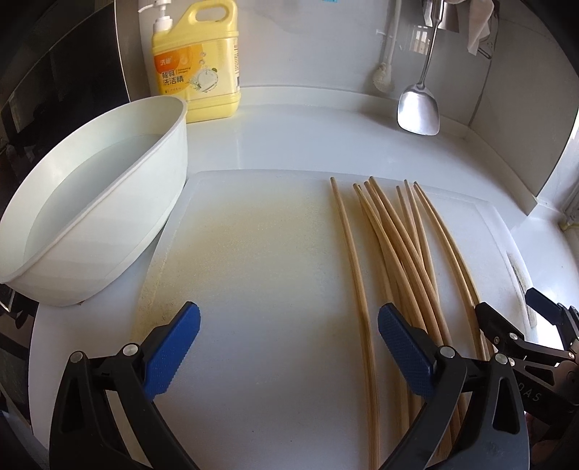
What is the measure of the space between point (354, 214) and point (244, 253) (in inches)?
3.66

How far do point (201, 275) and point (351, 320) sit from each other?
10.1 cm

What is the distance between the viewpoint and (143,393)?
0.141 feet

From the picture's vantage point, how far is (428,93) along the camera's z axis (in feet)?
0.909

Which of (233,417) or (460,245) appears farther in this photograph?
(460,245)

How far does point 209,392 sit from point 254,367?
1.21 inches

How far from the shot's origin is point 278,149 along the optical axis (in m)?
0.250

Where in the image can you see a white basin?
(91, 217)

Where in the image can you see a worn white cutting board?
(253, 271)

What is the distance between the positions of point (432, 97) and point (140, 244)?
48.1 cm

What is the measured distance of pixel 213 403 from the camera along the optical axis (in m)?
0.092

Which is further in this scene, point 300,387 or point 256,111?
point 256,111

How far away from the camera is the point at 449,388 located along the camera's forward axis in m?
0.044

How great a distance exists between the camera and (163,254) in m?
0.146

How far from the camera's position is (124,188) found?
0.103 metres

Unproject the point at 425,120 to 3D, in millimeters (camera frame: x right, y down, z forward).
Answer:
(247, -223, 303)

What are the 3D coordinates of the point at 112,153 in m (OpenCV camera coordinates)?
(-0.251, -0.126, 0.220)

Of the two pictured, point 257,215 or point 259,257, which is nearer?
point 259,257

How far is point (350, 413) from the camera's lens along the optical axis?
0.297 ft
